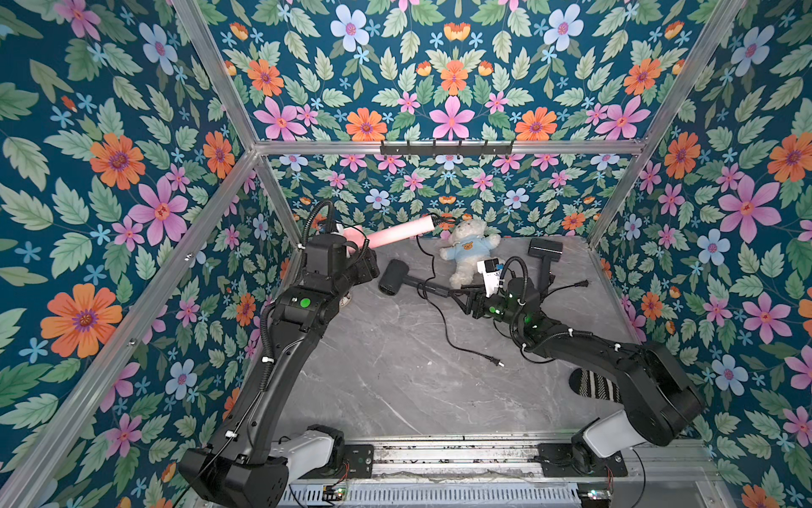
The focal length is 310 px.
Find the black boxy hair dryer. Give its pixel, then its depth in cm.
(549, 250), 112.2 cm
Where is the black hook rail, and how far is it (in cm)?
(434, 149), 94.2 cm
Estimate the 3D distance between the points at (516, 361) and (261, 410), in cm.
70.5
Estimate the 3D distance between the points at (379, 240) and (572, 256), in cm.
83.8
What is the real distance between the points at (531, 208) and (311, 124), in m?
0.798
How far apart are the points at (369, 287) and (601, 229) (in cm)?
90.7
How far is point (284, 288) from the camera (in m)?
1.132
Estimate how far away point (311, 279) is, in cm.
51.8
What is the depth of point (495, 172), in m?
1.043
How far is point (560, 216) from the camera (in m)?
1.181
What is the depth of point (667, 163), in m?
0.888
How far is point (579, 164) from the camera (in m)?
1.009
